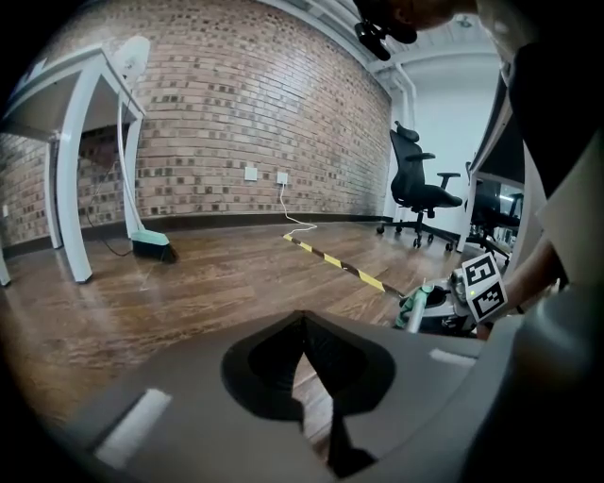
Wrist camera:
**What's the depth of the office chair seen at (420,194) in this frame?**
893 millimeters

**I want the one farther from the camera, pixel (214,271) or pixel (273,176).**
pixel (273,176)

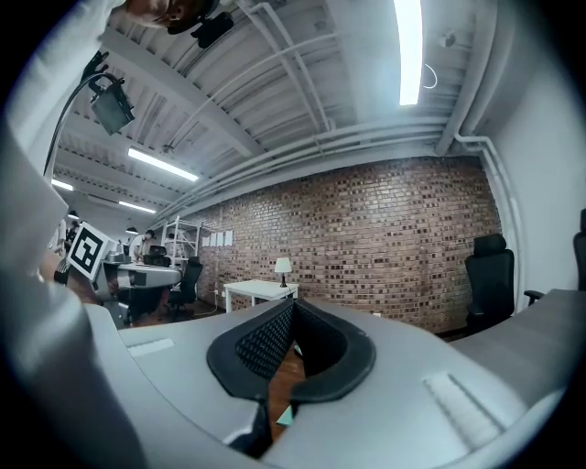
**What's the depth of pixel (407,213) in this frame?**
1408 millimeters

